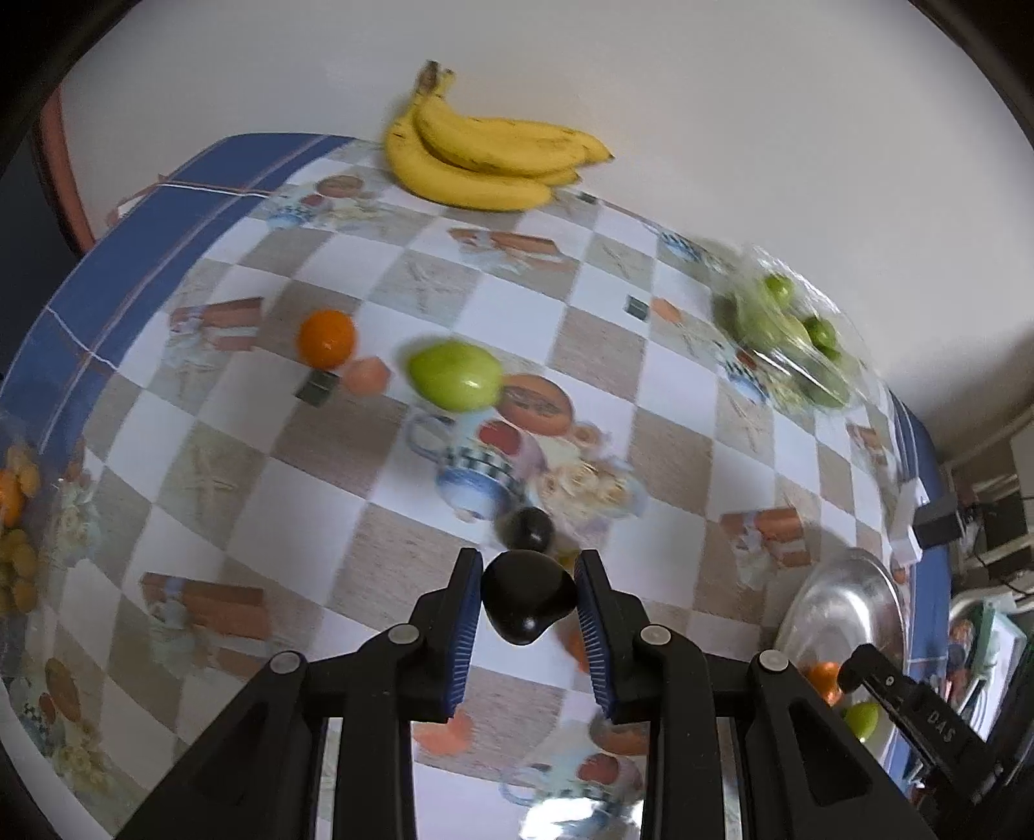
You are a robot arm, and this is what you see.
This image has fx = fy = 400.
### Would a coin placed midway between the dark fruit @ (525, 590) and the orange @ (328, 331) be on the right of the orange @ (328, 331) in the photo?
yes

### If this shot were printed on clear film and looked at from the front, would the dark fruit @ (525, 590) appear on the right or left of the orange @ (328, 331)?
right

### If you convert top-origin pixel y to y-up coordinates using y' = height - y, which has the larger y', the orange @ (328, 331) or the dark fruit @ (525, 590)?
the orange

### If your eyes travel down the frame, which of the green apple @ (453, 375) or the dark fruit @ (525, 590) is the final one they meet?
the dark fruit

